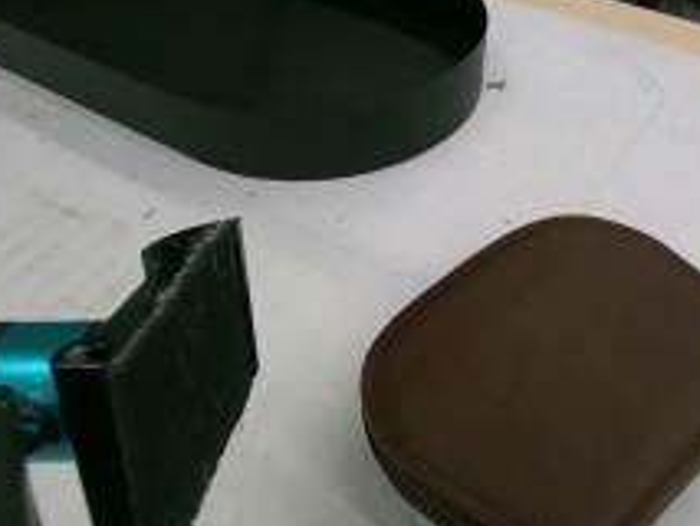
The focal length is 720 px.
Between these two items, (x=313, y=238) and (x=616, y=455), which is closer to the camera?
(x=616, y=455)

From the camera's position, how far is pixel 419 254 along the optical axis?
0.251 m

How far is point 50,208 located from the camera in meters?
0.284

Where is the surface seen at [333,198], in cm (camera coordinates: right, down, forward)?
(-0.5, -2.4, 27.7)

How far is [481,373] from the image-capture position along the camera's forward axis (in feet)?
0.587

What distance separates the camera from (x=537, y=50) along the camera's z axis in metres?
0.347

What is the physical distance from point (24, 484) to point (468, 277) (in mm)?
153

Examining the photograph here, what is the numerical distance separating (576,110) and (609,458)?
0.630 ft

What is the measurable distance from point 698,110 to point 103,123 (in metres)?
0.258

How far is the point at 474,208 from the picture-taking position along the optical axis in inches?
10.51

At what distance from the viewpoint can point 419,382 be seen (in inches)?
7.03

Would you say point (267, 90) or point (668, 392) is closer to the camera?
point (668, 392)

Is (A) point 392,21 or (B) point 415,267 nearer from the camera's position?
(B) point 415,267

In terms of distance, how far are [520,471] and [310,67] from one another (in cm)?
24.0

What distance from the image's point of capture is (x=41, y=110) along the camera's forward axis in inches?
13.20

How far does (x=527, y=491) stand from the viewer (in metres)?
0.154

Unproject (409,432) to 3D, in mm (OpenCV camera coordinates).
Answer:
(14, 40, 169)

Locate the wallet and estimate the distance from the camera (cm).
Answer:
[566, 386], 17.4 cm
